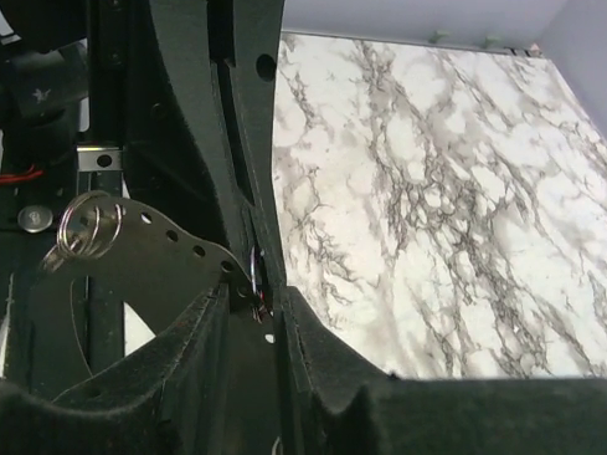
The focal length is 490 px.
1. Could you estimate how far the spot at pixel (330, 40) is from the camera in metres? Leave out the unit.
0.716
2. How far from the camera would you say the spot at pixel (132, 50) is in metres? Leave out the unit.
0.162
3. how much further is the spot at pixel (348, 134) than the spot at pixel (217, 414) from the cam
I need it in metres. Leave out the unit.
0.490
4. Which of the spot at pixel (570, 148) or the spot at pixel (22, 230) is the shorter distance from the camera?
spot at pixel (22, 230)
